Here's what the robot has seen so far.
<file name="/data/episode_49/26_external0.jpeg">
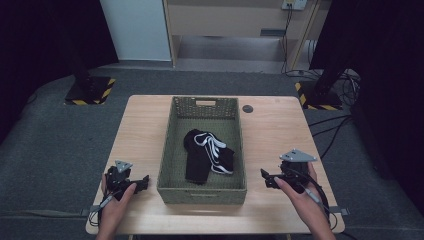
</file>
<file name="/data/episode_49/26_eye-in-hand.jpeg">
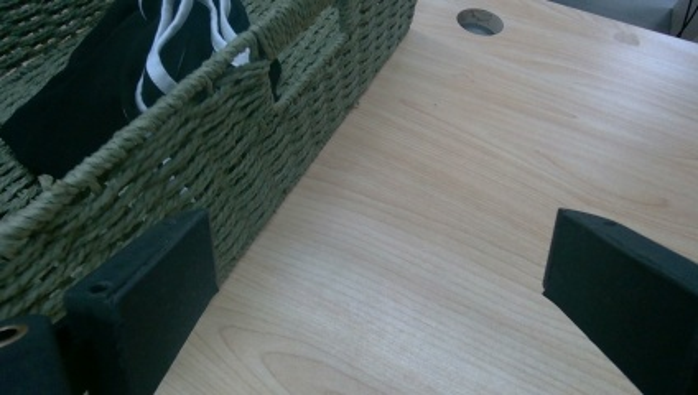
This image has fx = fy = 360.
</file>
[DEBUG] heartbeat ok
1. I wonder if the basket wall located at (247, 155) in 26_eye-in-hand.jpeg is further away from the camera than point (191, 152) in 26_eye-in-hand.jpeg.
Yes
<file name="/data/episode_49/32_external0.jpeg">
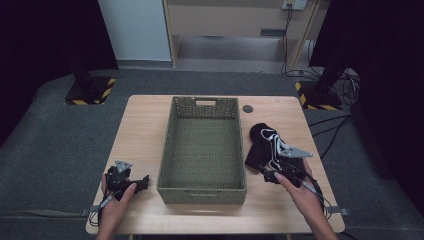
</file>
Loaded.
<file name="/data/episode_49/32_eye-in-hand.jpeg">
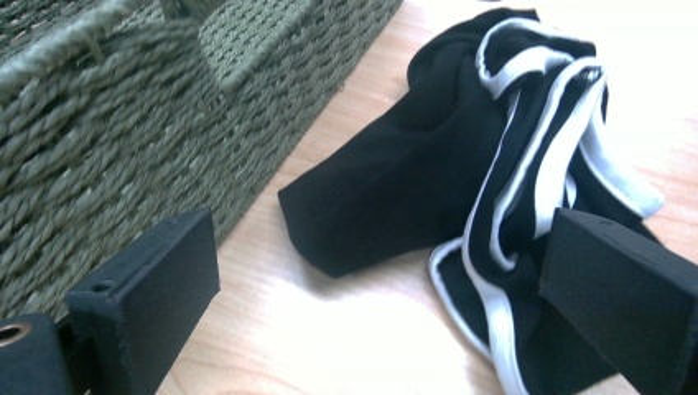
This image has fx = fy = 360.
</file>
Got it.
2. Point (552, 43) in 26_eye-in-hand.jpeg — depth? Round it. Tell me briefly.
Around 14 in.
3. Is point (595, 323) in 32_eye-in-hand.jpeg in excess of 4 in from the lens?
No
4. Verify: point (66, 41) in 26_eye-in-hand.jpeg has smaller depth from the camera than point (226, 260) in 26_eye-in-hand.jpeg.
No
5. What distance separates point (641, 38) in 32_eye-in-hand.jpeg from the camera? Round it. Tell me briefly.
About 11 in from the camera.
